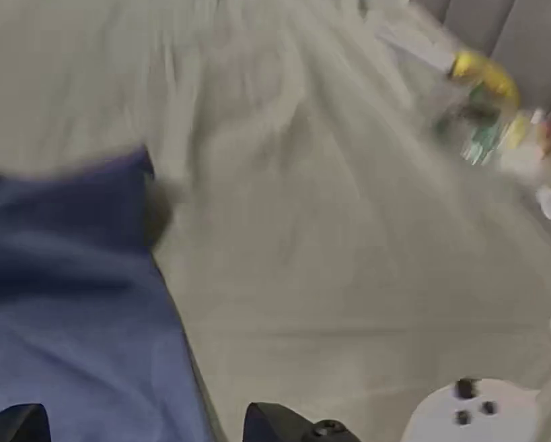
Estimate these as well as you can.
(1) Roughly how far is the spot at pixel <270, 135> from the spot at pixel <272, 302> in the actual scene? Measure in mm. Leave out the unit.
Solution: 137
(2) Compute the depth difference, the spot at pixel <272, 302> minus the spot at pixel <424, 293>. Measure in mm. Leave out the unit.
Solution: -39
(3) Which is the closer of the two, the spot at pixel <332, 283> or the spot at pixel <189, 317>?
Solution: spot at pixel <189, 317>
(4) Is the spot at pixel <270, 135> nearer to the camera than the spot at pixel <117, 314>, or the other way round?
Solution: spot at pixel <117, 314>
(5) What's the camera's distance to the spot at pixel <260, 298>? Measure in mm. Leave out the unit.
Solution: 194
